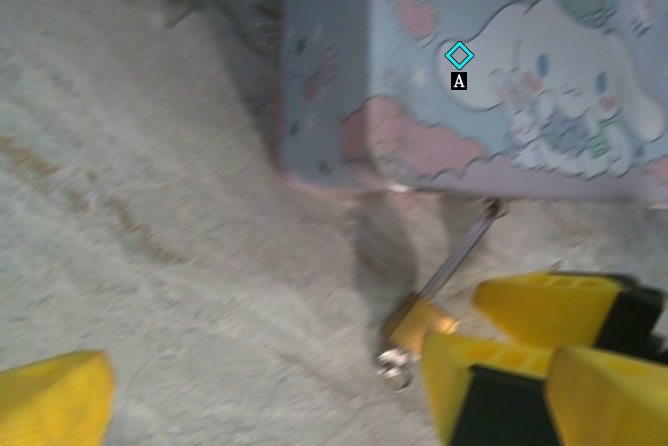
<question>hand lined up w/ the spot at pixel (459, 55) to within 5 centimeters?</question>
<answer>no</answer>
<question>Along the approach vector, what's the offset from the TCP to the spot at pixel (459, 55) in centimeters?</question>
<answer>7.1 centimeters or so.</answer>
